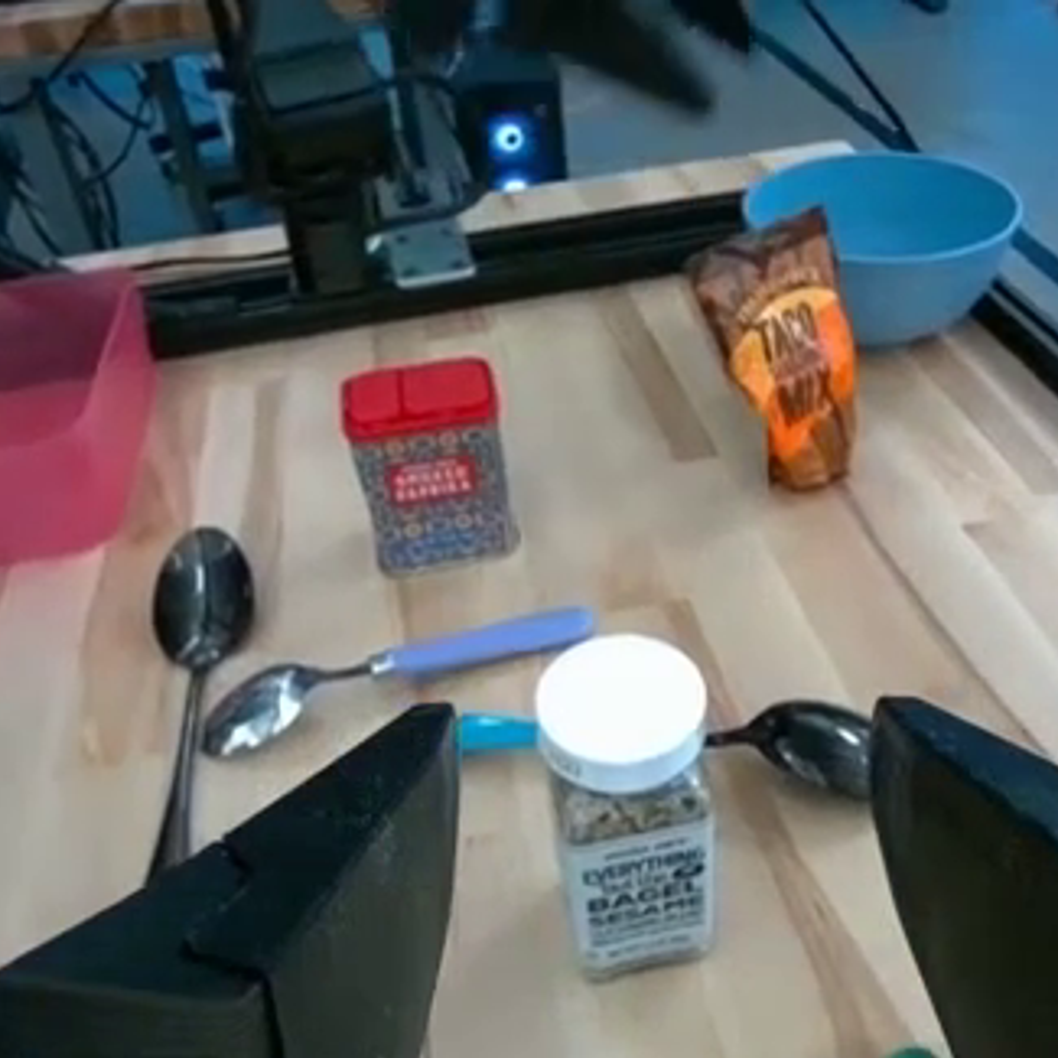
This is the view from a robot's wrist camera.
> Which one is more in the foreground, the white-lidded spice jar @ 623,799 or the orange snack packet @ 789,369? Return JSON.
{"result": "white-lidded spice jar"}
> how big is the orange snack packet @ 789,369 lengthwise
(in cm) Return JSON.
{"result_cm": 12.2}
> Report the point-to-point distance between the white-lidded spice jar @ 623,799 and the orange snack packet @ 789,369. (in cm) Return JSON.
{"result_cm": 27.0}
